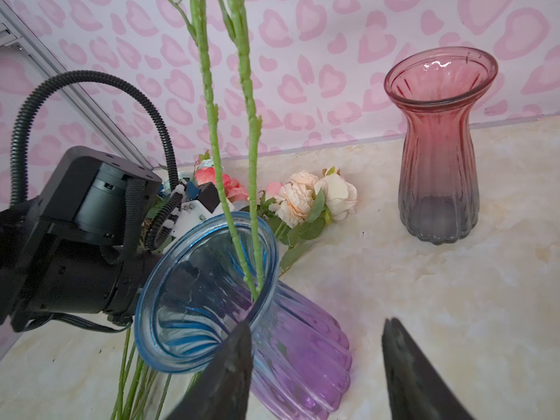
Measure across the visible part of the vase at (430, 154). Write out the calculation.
Real size ≈ 22.2 cm
Opposite edges: (419, 238), (445, 47)
Size in the image = sqrt((445 - 419)^2 + (238 - 47)^2) = 193 px
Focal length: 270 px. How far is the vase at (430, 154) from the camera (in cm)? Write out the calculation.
Depth = focal length * real size / size in the image = 270 * 22.2 / 193 = 31.1 cm
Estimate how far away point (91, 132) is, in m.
0.720
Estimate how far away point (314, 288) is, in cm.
38.7
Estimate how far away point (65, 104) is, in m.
0.668
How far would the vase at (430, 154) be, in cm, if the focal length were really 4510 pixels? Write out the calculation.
Depth = focal length * real size / size in the image = 4510 * 22.2 / 193 = 518.8 cm
